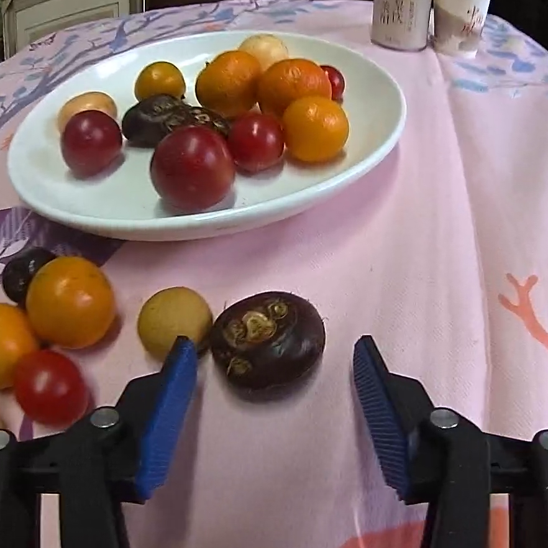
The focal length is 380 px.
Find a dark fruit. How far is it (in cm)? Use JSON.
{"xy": [268, 338], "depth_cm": 12.0}
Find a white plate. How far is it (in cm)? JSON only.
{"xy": [120, 204], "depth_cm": 19.3}
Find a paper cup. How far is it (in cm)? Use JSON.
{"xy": [458, 5], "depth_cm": 31.2}
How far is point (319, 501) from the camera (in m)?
0.10
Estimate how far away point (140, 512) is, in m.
0.10
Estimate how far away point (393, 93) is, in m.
0.22
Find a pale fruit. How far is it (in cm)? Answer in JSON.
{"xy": [268, 50], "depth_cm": 27.6}
